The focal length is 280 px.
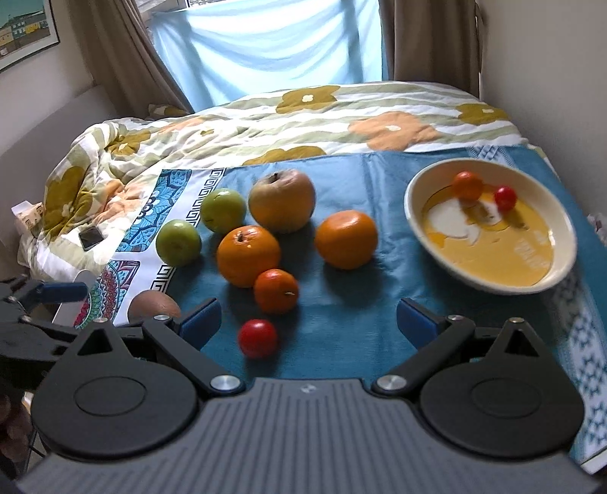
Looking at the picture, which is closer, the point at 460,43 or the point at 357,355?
the point at 357,355

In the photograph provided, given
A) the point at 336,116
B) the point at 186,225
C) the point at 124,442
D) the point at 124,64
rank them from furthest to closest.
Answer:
the point at 124,64
the point at 336,116
the point at 186,225
the point at 124,442

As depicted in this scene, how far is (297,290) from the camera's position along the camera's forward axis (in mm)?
242

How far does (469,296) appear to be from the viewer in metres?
0.219

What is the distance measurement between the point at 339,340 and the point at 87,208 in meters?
1.026

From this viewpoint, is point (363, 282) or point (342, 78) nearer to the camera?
point (363, 282)

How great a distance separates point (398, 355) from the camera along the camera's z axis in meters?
0.198

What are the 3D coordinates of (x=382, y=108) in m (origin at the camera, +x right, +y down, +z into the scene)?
(0.287, -0.471, 0.974)

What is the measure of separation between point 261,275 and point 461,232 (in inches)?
8.26

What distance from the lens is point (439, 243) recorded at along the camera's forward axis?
0.873 feet

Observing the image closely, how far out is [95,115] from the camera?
1.202 m

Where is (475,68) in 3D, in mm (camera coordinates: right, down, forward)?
(891, -867, 1104)

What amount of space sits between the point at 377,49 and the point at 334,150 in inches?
40.34

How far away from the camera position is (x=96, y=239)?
0.723 m

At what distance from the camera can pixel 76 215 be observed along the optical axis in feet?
2.559

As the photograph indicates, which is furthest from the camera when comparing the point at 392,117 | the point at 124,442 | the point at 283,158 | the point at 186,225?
the point at 392,117

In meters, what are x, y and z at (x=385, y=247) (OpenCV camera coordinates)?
(0.080, 0.014, 0.280)

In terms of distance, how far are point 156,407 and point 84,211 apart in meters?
1.090

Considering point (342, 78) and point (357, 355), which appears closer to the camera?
point (357, 355)

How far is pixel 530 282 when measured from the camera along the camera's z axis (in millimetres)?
208

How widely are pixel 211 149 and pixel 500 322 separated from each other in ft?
3.326

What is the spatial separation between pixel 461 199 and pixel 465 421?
318 mm

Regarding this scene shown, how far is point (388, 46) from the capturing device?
4.035 feet
